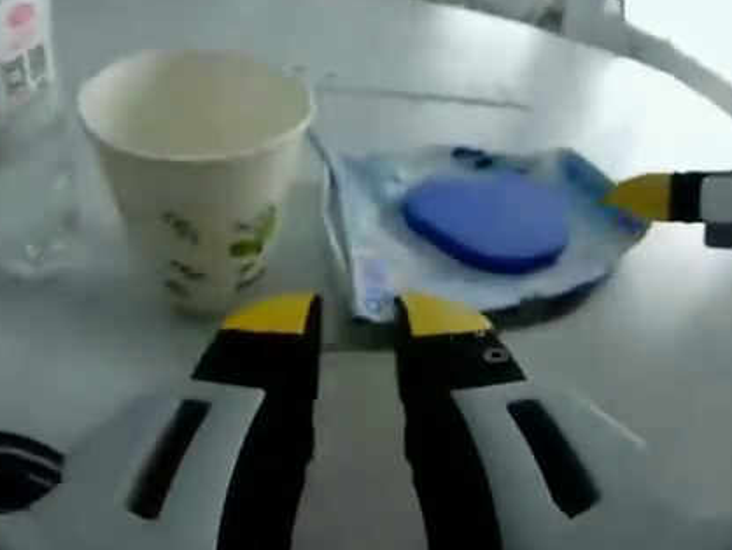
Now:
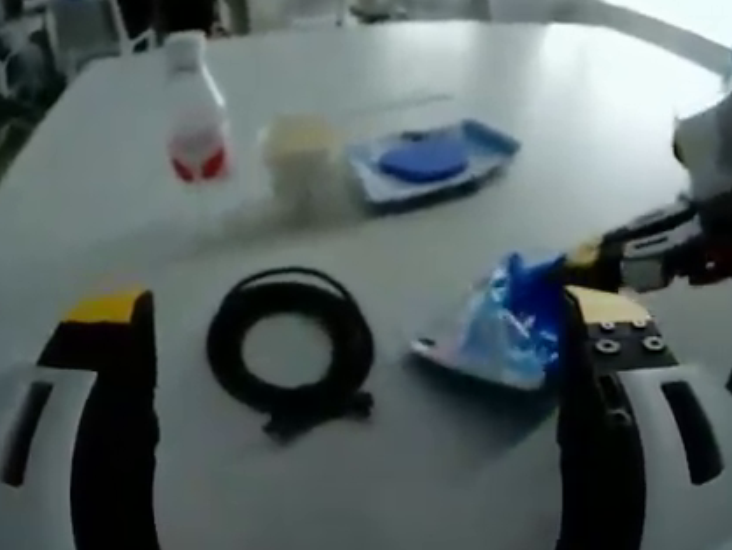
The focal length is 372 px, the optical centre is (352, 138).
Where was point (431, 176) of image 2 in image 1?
[507, 259]
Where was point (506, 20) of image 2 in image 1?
[582, 40]
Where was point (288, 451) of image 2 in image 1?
out of view
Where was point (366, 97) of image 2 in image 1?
[408, 77]
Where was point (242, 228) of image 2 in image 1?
[68, 278]
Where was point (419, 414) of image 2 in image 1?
out of view
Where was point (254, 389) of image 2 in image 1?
out of view
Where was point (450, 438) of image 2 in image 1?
out of view
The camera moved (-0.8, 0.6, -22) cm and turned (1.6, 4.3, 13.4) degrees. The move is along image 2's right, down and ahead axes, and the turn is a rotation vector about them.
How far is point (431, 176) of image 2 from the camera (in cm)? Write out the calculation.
Same point in image 1: (507, 259)
Lens distortion: too large to triangulate
Depth by eye ≈ 38.2 cm
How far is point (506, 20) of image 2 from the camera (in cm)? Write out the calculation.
Same point in image 1: (582, 40)
Lens distortion: too large to triangulate
Depth by eye ≈ 141.8 cm
